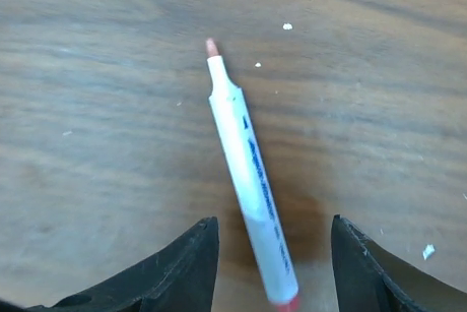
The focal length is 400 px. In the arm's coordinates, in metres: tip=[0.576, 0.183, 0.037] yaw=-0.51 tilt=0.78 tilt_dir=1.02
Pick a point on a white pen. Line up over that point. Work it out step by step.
White pen: pixel (226, 104)
Where the gripper would land: (272, 221)
Offset right in the picture ≈ -0.017 m
Offset up in the picture ≈ 0.044 m
Picture right, in the arm's axes = (cos(yaw), sin(yaw)) = (cos(-0.51), sin(-0.51)) = (0.873, -0.488)
Picture up, in the arm's axes = (-sin(yaw), cos(yaw)) = (0.488, 0.873)
Move = offset right · picture right + offset up · picture up = -0.017 · (0.873, -0.488) + 0.044 · (0.488, 0.873) = (0.007, 0.047) m
Goal = tip + move = (0.576, 0.183) + (0.007, 0.047) = (0.583, 0.230) m
Length of the move = √(0.007² + 0.047²) = 0.048 m
Lined up before the move (within 0.02 m)? 0.048 ≥ 0.02, so no
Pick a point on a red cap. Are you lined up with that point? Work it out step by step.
Red cap: pixel (287, 308)
Where the gripper would land: (272, 221)
Offset right in the picture ≈ 0.007 m
Offset up in the picture ≈ -0.040 m
Picture right, in the arm's axes = (cos(yaw), sin(yaw)) = (cos(-0.51), sin(-0.51)) = (0.873, -0.488)
Picture up, in the arm's axes = (-sin(yaw), cos(yaw)) = (0.488, 0.873)
Move = offset right · picture right + offset up · picture up = 0.007 · (0.873, -0.488) + (-0.040) · (0.488, 0.873) = (-0.013, -0.038) m
Goal = tip + move = (0.576, 0.183) + (-0.013, -0.038) = (0.563, 0.145) m
Length of the move = √((-0.013)² + (-0.038)²) = 0.040 m
Lined up (within 0.02 m)? 0.040 ≥ 0.02, so no
